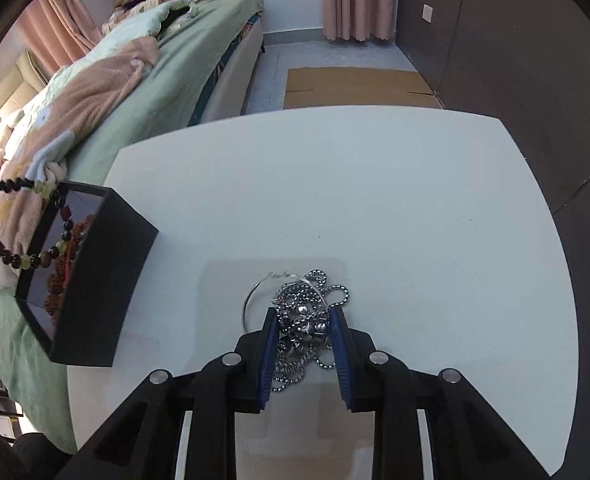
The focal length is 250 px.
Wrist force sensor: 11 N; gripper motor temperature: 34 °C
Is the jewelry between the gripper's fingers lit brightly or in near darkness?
Fairly brightly lit
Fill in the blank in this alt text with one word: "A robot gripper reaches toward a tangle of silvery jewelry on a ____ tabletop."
White
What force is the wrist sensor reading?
11 N
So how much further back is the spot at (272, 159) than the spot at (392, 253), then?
42 mm
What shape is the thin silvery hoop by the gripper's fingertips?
It is round, like a ring.
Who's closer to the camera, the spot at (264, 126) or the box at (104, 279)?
The box at (104, 279)
